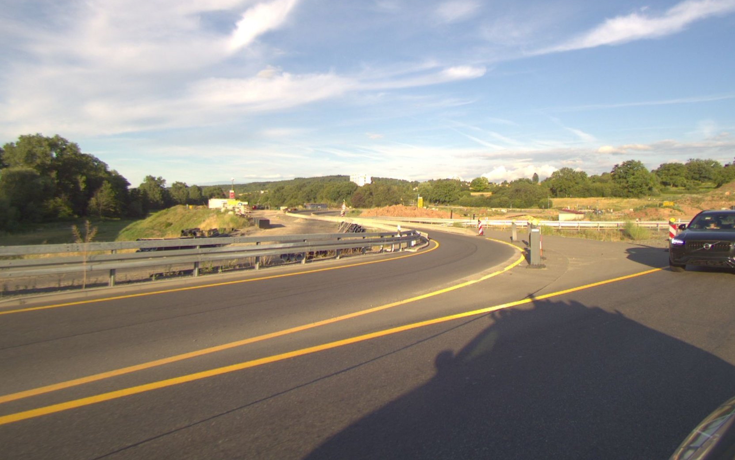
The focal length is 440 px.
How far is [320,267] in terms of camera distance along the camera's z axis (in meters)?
13.3

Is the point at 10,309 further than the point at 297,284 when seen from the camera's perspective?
No

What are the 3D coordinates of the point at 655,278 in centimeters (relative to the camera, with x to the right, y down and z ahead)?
(710, 115, 1112)

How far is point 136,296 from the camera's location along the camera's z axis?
8.21 meters

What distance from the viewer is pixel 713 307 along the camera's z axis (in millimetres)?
7586

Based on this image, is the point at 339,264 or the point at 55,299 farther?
the point at 339,264

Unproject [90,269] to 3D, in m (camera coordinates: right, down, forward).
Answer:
(-5.53, 0.76, 8.66)

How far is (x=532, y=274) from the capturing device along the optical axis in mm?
11869

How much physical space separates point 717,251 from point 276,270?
1157cm

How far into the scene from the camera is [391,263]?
14.6 metres

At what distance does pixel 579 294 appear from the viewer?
28.6ft

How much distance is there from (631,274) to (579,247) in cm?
1173

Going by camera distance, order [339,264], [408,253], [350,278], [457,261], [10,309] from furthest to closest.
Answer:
[408,253] → [457,261] → [339,264] → [350,278] → [10,309]

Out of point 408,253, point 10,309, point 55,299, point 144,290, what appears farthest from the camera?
point 408,253

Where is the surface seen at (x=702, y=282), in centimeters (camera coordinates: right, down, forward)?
(773, 115, 1045)

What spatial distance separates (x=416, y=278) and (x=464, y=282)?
1291mm

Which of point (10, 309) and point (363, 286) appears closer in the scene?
point (10, 309)

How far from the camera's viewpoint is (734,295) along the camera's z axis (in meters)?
8.69

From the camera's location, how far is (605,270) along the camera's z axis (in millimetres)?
12512

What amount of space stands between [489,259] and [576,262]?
2.93m

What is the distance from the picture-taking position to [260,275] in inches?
442

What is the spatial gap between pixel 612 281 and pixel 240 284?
8.58m

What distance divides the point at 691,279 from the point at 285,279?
9.66 meters
